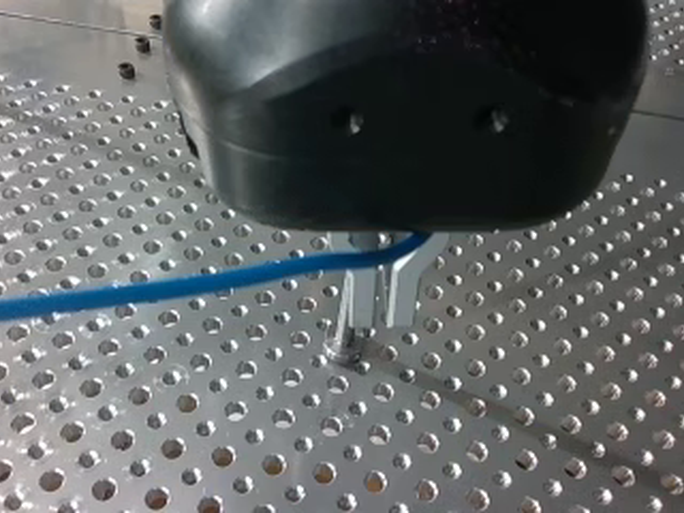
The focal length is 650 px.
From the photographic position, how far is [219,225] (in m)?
0.333

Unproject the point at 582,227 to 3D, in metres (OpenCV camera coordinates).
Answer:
(0.131, -0.016, 0.359)

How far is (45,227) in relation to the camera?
320mm

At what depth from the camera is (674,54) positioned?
19.27 inches

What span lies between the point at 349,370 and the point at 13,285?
158 millimetres

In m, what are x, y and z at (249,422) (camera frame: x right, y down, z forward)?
(-0.038, 0.068, 0.264)

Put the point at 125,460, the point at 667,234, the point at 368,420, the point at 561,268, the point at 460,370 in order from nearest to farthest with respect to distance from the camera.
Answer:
the point at 125,460, the point at 368,420, the point at 460,370, the point at 561,268, the point at 667,234

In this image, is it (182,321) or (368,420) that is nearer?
(368,420)

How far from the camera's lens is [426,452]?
0.864 feet

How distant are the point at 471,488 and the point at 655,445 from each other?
84mm

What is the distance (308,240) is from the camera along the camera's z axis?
1.089 feet

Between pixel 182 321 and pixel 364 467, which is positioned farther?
pixel 182 321

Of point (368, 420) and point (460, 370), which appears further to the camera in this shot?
point (460, 370)

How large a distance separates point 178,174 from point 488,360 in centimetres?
19.0

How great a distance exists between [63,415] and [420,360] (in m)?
0.151

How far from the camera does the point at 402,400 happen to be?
0.278m

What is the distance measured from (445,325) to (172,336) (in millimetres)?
126

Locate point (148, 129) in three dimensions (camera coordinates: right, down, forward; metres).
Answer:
(-0.112, -0.073, 0.376)

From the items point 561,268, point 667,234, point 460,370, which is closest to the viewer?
point 460,370

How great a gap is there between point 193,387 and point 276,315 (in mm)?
51

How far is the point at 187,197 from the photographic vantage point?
0.343 m

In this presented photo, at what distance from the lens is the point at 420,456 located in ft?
0.859

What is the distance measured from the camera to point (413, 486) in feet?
0.832
